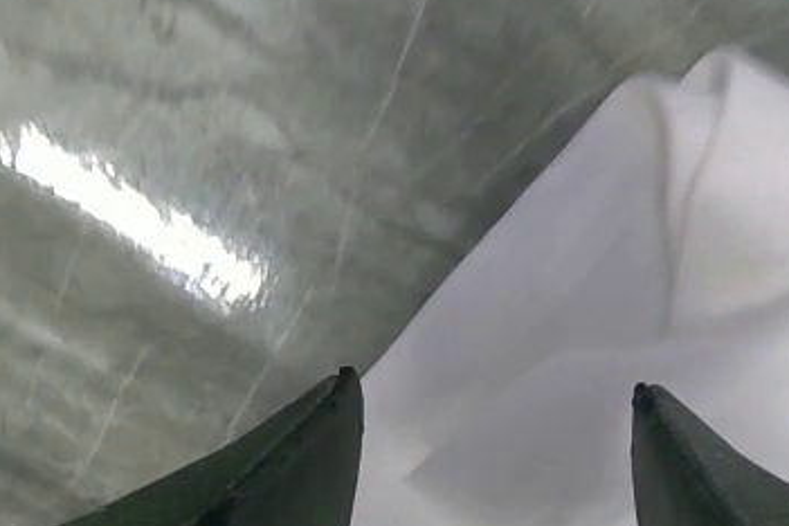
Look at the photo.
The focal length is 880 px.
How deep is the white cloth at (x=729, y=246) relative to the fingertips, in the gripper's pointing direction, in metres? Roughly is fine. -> Roughly 0.05 m.
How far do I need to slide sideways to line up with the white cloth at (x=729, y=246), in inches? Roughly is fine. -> It's 2 in right.
